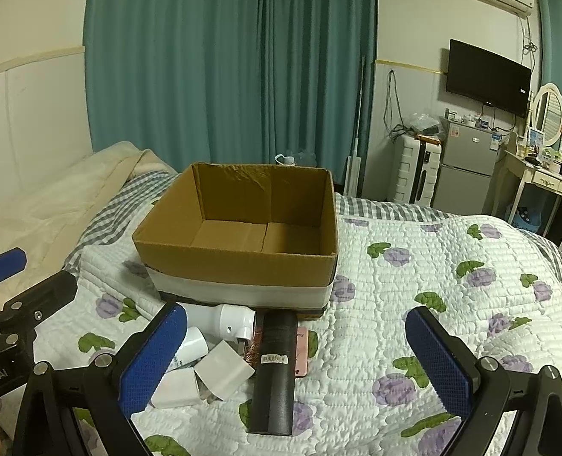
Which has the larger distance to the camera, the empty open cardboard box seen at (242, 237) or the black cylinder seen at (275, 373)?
The empty open cardboard box.
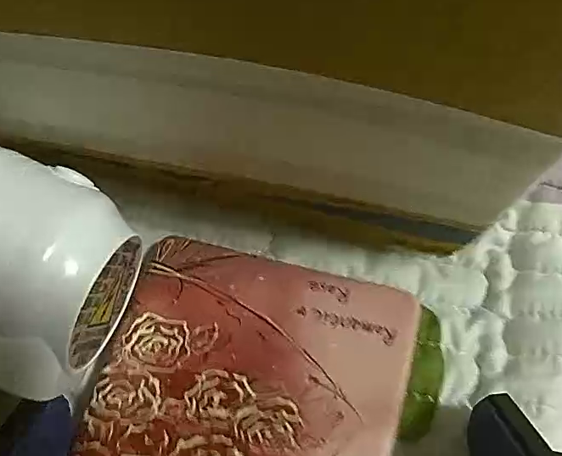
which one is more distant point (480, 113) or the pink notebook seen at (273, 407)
The pink notebook seen at (273, 407).
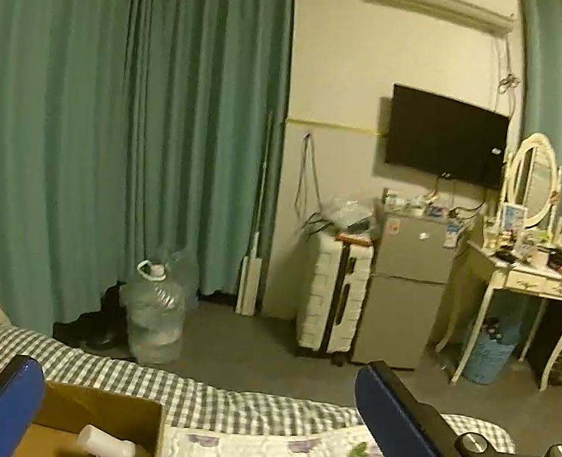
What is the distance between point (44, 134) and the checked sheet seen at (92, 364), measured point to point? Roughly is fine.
47 inches.
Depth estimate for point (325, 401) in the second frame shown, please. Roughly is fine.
4 inches.
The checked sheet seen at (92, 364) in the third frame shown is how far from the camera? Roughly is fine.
21 inches.
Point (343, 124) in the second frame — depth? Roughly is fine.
4 inches.
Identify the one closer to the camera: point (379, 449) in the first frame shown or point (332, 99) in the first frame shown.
Point (379, 449) in the first frame shown.
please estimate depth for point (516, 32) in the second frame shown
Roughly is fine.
3 inches.
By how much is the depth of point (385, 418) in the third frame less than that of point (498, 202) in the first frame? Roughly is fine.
58 inches.
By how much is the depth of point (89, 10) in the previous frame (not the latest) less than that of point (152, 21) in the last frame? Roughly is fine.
72 inches.
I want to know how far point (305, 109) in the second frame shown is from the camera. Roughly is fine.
4 inches.
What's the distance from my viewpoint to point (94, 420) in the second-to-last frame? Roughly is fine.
4 inches.
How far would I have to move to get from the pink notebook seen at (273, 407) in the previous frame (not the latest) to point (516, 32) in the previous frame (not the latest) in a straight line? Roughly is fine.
3 inches.
